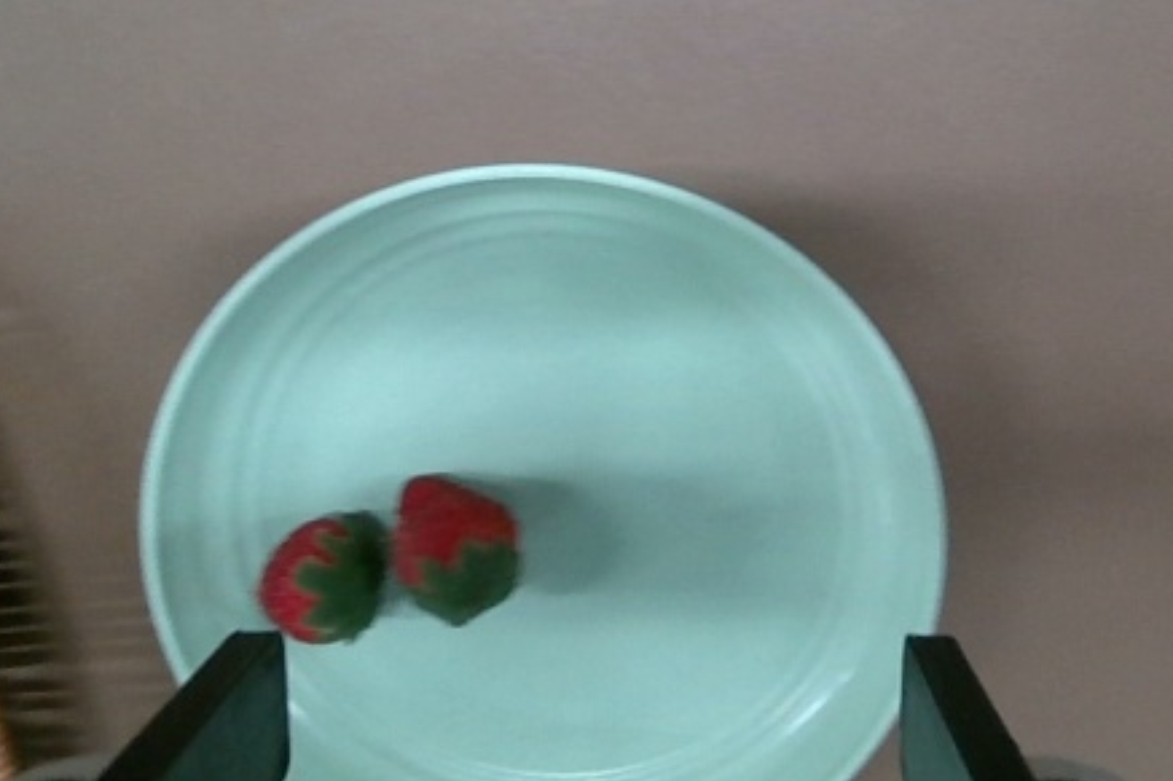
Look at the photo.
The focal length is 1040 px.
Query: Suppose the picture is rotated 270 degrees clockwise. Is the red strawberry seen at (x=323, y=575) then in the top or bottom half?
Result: bottom
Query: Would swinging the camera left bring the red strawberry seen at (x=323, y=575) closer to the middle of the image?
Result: yes
